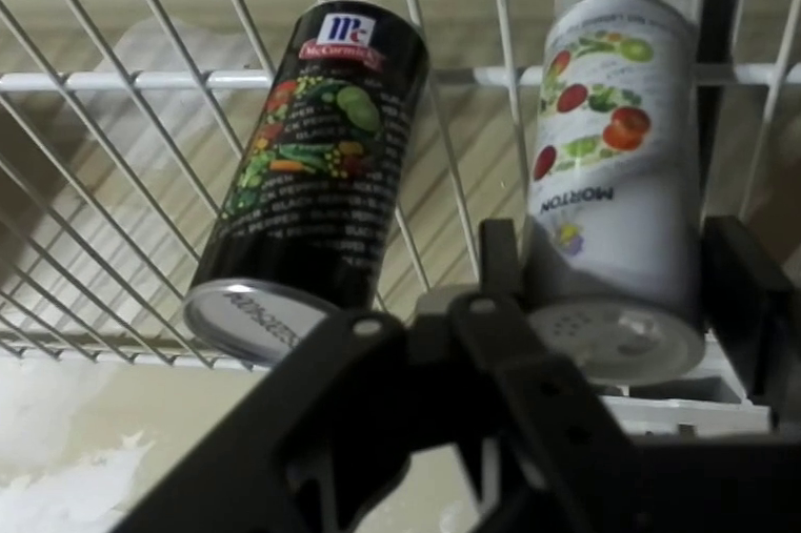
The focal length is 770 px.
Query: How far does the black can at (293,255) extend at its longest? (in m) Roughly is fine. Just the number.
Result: 0.10
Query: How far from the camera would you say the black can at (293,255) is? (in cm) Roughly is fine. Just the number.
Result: 16
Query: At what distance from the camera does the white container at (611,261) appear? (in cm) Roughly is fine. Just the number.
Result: 15
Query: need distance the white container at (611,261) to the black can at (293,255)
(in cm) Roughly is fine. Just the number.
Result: 7
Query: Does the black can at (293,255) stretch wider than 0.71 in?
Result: yes
